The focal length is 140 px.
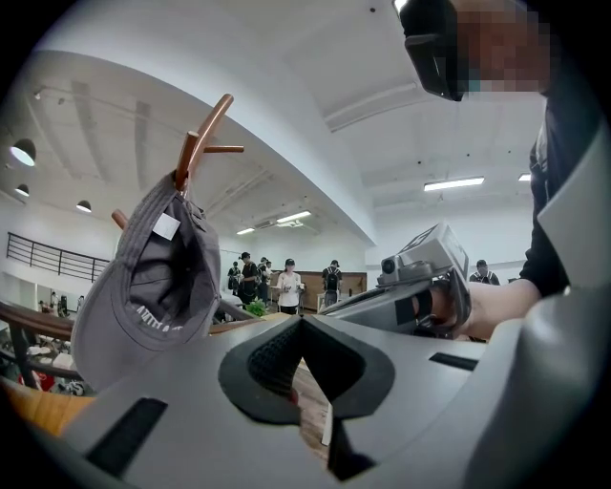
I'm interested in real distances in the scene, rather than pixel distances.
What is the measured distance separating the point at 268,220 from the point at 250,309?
12.919 feet

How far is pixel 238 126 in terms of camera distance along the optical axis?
0.699 metres

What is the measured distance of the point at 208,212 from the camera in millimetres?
4820

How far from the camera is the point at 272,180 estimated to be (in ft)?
10.335

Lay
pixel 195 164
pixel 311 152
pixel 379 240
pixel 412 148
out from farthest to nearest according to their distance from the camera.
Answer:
pixel 379 240
pixel 412 148
pixel 311 152
pixel 195 164

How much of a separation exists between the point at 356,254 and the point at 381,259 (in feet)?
2.588

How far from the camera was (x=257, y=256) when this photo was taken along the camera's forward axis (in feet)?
20.501

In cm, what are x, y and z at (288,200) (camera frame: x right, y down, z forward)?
(-42.6, -128.5, 397.4)

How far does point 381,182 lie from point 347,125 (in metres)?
1.704

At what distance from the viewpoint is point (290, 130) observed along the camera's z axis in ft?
3.719

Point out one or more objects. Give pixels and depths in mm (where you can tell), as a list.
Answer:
- wooden coat stand (201, 142): 208 mm
- grey cap (149, 287)

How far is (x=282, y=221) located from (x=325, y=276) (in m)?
1.992

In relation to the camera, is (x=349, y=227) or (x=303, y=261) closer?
(x=349, y=227)

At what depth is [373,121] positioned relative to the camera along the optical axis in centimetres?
164.9

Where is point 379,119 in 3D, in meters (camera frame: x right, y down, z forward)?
(1.127, -1.871, 1.596)

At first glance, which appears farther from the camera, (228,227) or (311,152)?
(228,227)

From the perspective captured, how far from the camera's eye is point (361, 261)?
3986mm

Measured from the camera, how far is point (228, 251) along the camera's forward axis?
5.474 meters
